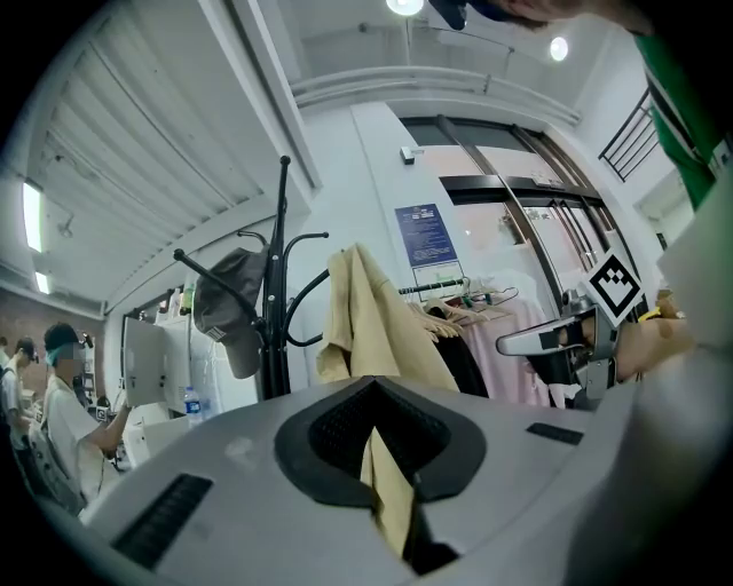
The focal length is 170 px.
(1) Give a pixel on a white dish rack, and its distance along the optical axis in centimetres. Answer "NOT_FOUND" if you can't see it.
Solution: NOT_FOUND
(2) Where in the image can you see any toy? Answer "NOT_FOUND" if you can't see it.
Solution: NOT_FOUND
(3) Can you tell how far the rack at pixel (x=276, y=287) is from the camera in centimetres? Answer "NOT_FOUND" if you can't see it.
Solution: 33.7
